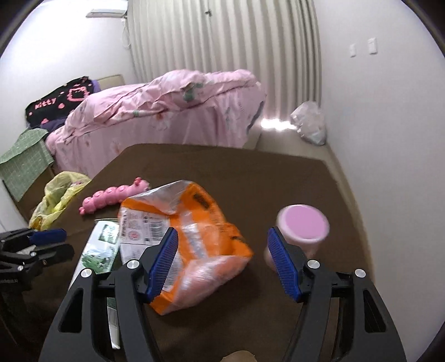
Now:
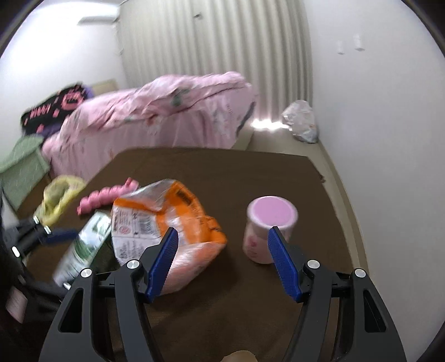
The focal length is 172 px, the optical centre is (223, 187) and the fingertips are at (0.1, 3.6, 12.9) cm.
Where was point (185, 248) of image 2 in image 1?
[205, 261]
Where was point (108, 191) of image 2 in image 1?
[114, 191]
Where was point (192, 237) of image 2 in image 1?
[211, 247]
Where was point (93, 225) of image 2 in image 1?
[100, 231]
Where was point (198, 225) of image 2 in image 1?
[217, 233]
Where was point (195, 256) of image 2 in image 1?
[217, 271]
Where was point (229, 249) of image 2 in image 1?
[254, 263]
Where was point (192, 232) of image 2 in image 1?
[211, 241]
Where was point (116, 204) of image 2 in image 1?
[124, 206]
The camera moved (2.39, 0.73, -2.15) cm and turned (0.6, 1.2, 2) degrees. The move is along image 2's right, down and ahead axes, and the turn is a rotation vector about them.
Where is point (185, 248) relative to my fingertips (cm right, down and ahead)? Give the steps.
Match in image 1: (205, 261)
Lens distortion: too large to triangulate
Depth by eye ≈ 16.3 cm
Right of the camera ≈ -3.8 cm
Down from the camera ≈ 6.2 cm
Offset = (right, down, depth) - fingertips = (-3.8, 6.2, 16.3) - (0.1, 3.6, 12.9) = (-3.9, 2.6, 3.4) cm
Between the fingers? no
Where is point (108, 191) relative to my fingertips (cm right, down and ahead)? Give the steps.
Match in image 1: (114, 191)
Lens distortion: too large to triangulate
Depth by eye ≈ 26.3 cm
Right of the camera ≈ -20.8 cm
Down from the camera ≈ 0.8 cm
Offset = (right, down, depth) - fingertips = (-20.8, 0.8, 26.3) - (0.1, 3.6, 12.9) = (-20.9, -2.8, 13.4) cm
Between the fingers? no
